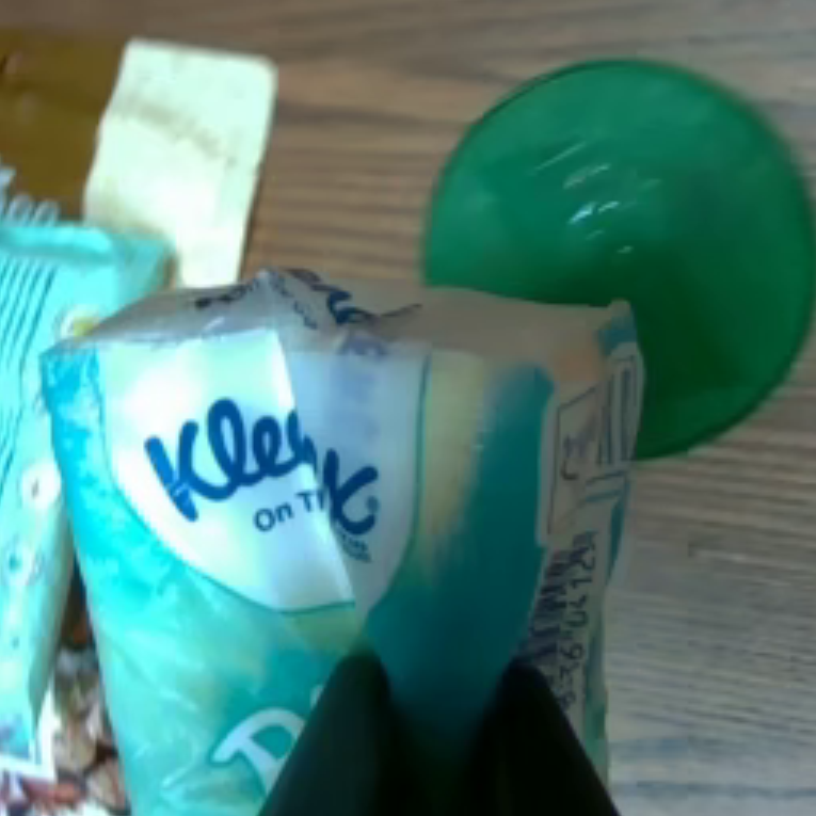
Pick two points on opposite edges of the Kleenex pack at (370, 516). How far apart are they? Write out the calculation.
Physical size ≈ 4.3 cm
Edge pixels: (321, 281), (421, 753)
Size in pixels = √((421 - 321)² + (753 - 281)²) = 482 px
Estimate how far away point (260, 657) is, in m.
0.091
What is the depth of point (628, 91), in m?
0.165
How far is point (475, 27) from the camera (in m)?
0.255
